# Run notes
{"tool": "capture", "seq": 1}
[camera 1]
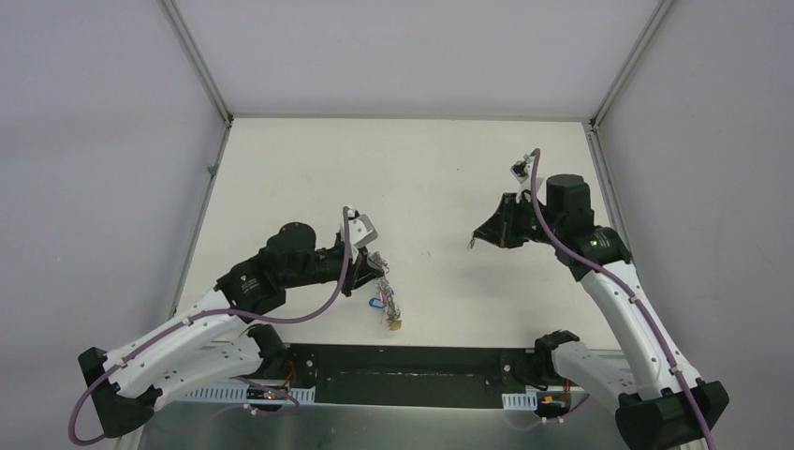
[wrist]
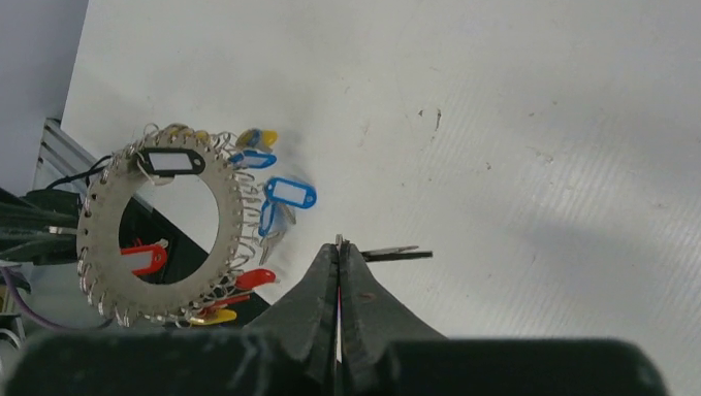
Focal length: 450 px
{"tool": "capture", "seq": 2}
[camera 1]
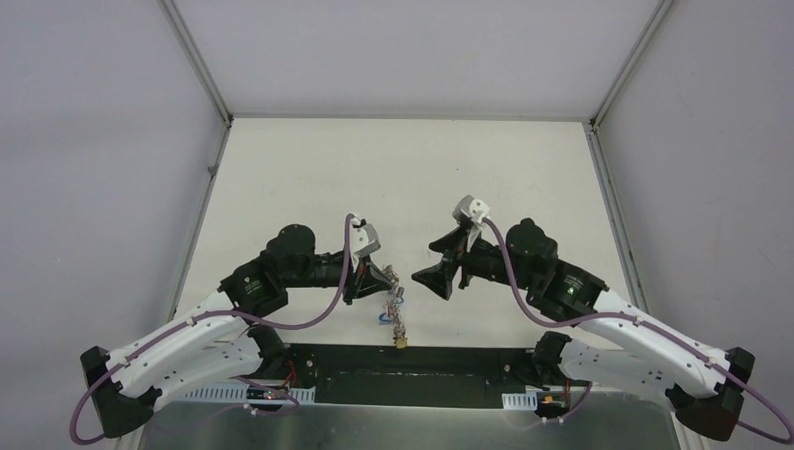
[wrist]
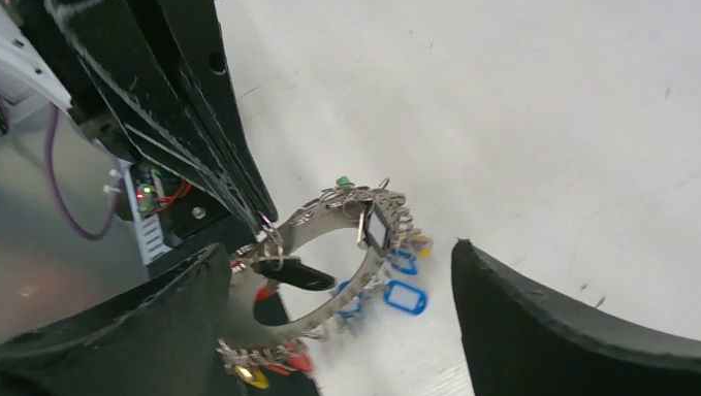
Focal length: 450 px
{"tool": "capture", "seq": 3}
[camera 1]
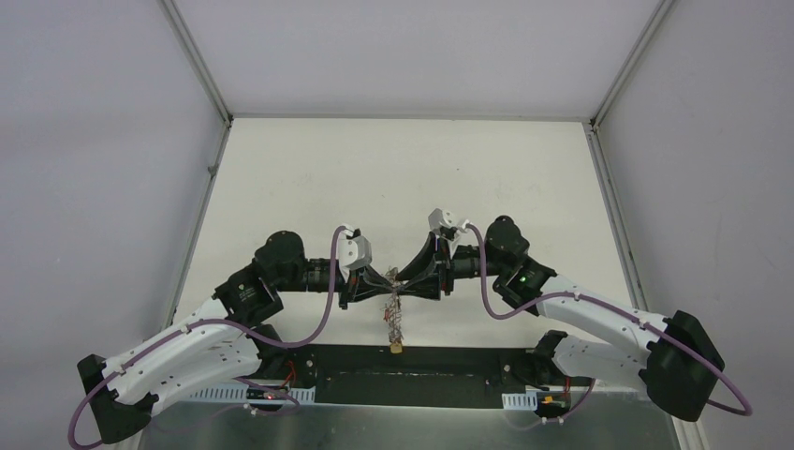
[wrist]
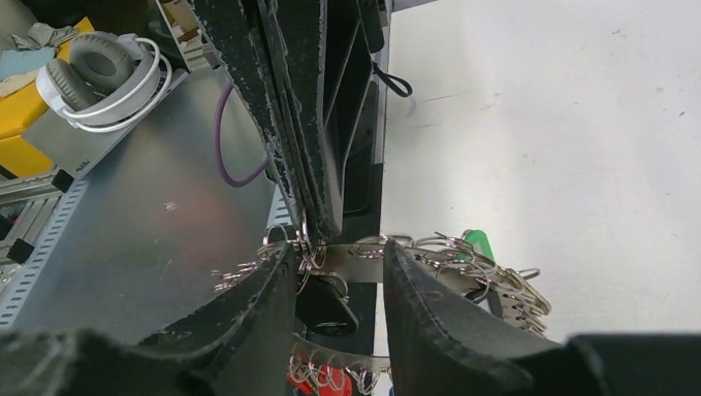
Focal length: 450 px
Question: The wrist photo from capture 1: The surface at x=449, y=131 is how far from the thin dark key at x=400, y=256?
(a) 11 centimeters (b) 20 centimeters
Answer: (a)

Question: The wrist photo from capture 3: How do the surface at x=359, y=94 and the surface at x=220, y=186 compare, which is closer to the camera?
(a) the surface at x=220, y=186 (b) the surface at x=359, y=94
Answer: (b)

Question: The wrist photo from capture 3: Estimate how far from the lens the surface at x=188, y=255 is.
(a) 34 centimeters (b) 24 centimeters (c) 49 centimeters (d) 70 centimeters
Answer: (c)

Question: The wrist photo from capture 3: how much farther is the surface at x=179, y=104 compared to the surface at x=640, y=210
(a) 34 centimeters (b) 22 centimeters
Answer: (a)

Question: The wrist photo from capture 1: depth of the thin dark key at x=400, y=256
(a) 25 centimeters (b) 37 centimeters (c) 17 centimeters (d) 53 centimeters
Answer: (b)

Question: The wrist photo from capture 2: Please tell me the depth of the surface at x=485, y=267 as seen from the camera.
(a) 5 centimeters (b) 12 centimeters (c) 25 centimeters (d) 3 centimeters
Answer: (b)

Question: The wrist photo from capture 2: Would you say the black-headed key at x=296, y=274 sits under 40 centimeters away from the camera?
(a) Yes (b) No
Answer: (a)

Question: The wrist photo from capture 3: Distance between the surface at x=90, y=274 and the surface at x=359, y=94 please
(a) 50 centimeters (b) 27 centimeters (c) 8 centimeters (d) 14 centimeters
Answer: (a)

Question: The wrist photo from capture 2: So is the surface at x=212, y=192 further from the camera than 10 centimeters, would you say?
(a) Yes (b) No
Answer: (a)

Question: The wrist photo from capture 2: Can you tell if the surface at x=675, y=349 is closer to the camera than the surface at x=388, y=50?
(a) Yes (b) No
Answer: (a)

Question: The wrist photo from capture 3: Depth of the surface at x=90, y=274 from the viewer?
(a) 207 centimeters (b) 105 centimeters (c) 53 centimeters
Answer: (c)

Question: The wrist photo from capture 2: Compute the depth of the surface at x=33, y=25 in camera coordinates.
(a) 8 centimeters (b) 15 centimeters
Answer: (b)

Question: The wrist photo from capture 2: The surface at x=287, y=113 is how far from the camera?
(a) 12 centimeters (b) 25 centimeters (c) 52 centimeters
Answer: (c)

